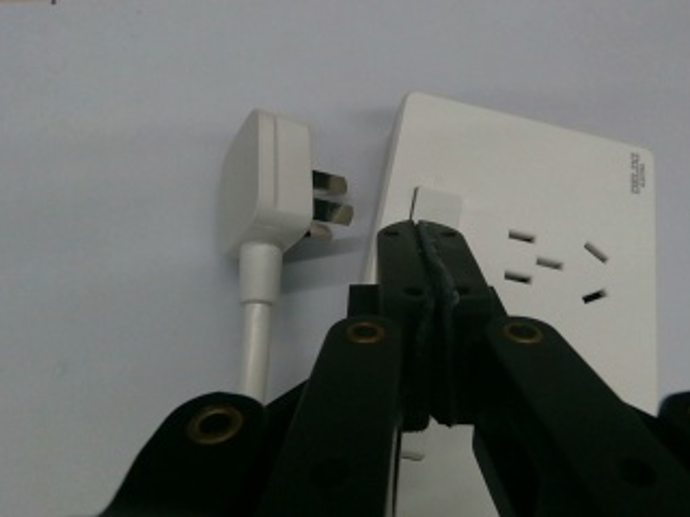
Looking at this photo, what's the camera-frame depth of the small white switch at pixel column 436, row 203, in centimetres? 13.6
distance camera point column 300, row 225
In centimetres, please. 12.6
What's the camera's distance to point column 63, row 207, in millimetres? 155
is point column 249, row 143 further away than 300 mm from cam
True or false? false
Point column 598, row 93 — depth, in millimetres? 183
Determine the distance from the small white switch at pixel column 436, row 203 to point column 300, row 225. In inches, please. 1.6
